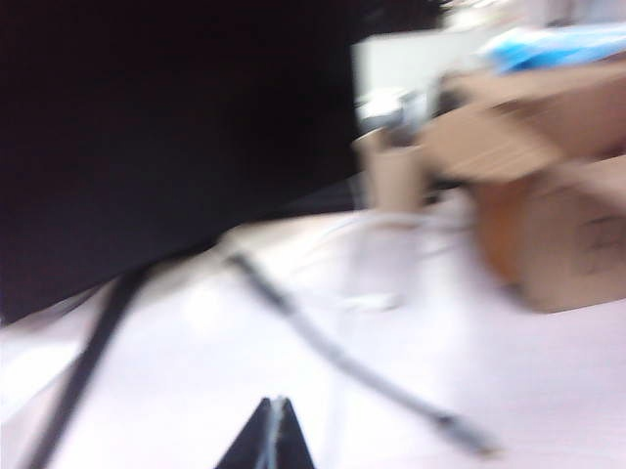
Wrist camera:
Comparing the surface at (408, 91) with the surface at (366, 170), the nearer to the camera is the surface at (366, 170).
The surface at (451, 45) and the surface at (223, 124) sit about 15 in from each other.
In camera coordinates, the surface at (308, 399) has a depth of 11 in.
In camera coordinates, the surface at (223, 124) has a depth of 14 in.
